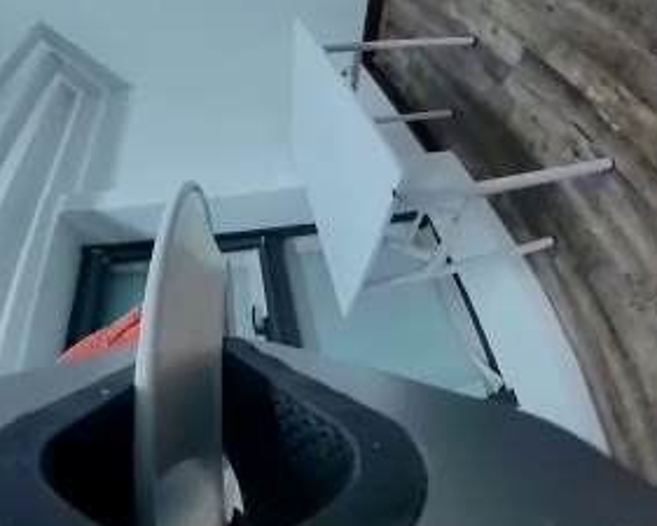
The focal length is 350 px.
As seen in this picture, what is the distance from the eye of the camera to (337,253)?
109.5 centimetres

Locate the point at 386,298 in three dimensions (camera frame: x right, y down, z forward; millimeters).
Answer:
(251, 152, 1616)

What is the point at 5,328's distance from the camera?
36.09 inches

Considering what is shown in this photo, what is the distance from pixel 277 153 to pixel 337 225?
2.109ft

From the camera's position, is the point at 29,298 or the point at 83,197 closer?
the point at 29,298

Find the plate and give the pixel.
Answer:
(171, 351)

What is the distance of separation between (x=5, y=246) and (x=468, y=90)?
2032mm

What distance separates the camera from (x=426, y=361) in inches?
59.32

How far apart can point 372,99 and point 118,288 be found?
5.150ft

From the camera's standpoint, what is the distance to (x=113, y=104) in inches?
63.02

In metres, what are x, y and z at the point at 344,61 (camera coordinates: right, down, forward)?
(0.131, -0.984, 1.623)

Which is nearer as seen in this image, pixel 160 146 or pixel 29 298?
pixel 29 298

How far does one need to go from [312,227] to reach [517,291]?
2.860 ft

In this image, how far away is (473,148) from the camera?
1.48m

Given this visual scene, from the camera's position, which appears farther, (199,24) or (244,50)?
(244,50)

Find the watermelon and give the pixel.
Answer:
(106, 337)

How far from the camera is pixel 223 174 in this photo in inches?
55.05

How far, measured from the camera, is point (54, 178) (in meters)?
1.29

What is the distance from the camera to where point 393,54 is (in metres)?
1.82
